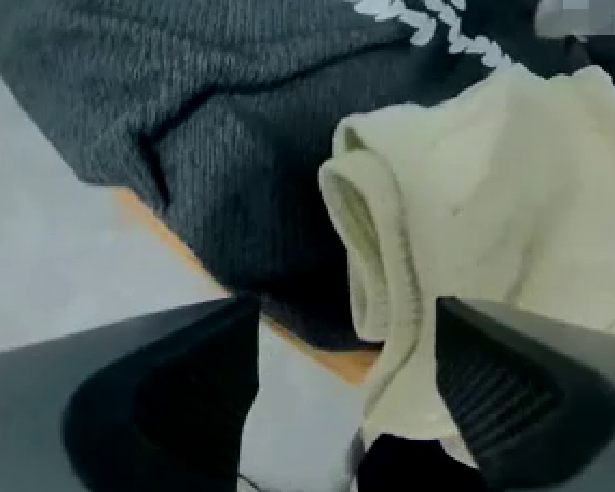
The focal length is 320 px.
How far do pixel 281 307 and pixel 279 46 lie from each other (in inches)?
5.85

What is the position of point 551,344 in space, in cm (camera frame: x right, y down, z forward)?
(4.7, 2.3, 5.7)

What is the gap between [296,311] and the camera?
0.563 feet

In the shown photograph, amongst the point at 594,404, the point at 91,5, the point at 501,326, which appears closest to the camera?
the point at 594,404

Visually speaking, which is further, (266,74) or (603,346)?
(266,74)

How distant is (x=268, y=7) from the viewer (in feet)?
0.571

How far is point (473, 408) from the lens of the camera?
80 mm

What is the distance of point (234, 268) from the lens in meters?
0.161

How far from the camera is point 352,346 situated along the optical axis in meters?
0.179

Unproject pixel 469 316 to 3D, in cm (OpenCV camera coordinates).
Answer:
(4.1, 2.0, 8.1)

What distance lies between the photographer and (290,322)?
171 millimetres

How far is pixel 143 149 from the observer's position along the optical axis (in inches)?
5.88

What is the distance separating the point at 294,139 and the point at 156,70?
0.084m

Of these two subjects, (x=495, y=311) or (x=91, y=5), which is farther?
(x=91, y=5)

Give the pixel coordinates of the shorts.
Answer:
[385, 240]

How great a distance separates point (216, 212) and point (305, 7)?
154mm

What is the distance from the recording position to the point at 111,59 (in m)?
0.143

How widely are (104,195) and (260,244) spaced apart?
0.087 meters
